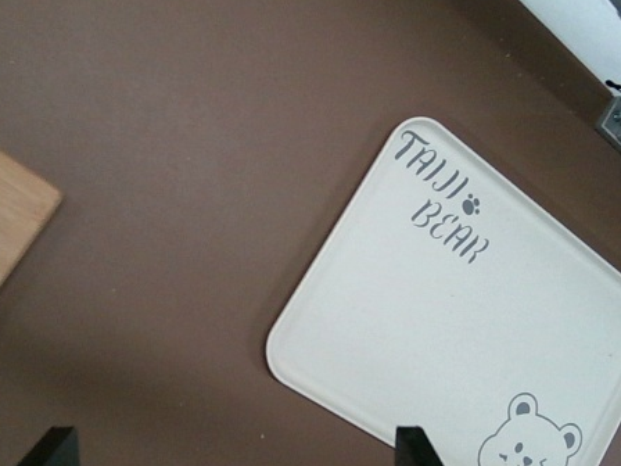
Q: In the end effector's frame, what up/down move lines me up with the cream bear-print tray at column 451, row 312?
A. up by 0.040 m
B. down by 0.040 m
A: B
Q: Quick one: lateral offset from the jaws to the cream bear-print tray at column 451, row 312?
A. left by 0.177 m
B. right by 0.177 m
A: B
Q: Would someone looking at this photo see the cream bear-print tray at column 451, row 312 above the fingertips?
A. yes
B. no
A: A
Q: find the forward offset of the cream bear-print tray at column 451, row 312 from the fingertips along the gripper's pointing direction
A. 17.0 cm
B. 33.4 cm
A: B
